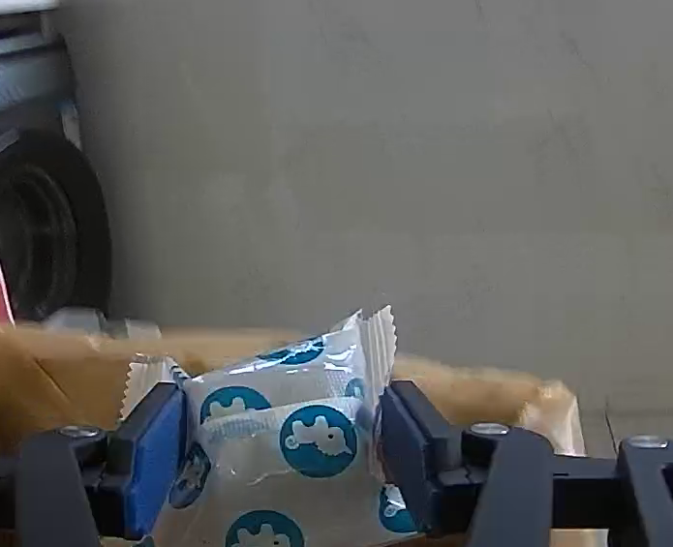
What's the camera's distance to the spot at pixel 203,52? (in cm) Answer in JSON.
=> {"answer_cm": 131.0}
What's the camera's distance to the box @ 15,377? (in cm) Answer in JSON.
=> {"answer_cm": 32.3}
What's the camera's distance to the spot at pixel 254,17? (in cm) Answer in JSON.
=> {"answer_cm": 127.1}
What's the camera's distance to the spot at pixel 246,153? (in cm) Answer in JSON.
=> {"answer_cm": 136.3}
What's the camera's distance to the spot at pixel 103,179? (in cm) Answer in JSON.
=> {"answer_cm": 141.8}
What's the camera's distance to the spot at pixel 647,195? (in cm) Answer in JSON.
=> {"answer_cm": 125.8}
